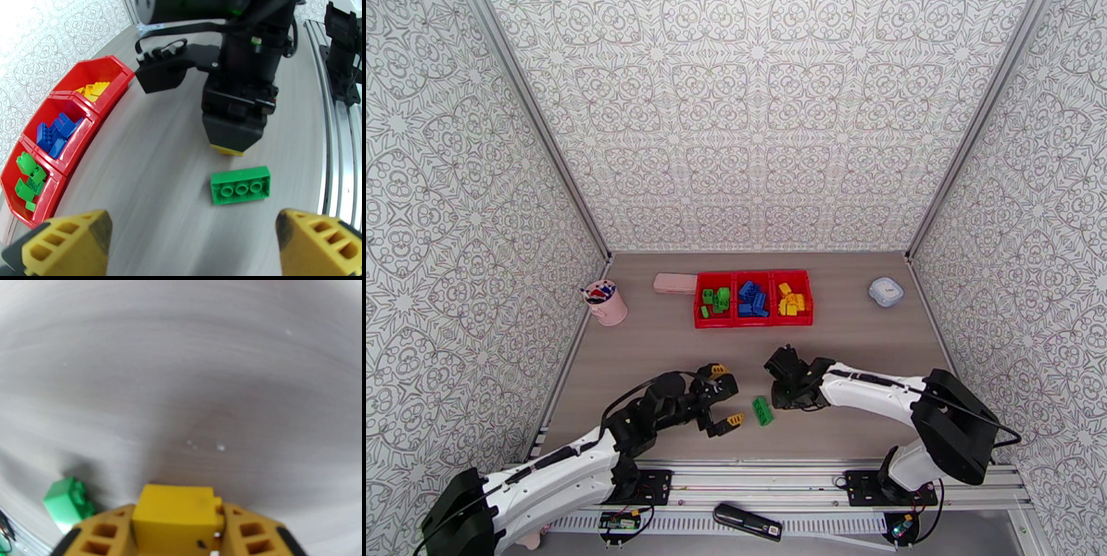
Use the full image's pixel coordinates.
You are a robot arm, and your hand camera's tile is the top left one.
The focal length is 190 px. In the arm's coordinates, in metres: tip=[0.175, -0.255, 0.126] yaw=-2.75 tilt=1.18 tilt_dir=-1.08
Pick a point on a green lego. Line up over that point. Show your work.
Green lego: pixel (240, 185)
Where the gripper would land: (214, 244)
Gap right in the image ≈ 0.033 m
Gap up in the image ≈ 0.058 m
Image right, in the arm's axes = (cos(yaw), sin(yaw)) = (cos(-2.75), sin(-2.75)) = (-0.924, -0.382)
Image up, in the arm's axes = (-sin(yaw), cos(yaw)) = (0.382, -0.924)
Move = gap right * image right + gap up * image up = 0.033 * (-0.924, -0.382) + 0.058 * (0.382, -0.924) = (-0.008, -0.066) m
Target = tip + move = (0.175, -0.255) + (-0.008, -0.066) = (0.167, -0.321) m
Length of the move = sqrt((-0.008)^2 + (-0.066)^2) = 0.066 m
Lined up already (within 0.02 m)? 0.066 >= 0.02, so no
